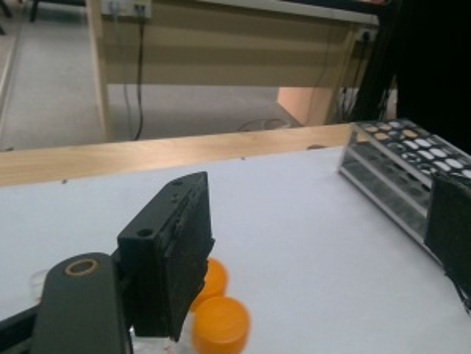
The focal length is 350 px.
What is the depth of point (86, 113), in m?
1.851
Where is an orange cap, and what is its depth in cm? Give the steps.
Pixel: (221, 315)
Opposite edges: (192, 330), (248, 330)
Size in the image = 248 - 192 = 56 px
Actual size ~ 1.9 cm
Depth = focal length * actual size / size in the image = 350 * 1.9 / 56 = 11.9 cm
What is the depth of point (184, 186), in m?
0.090
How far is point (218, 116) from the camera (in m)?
2.082
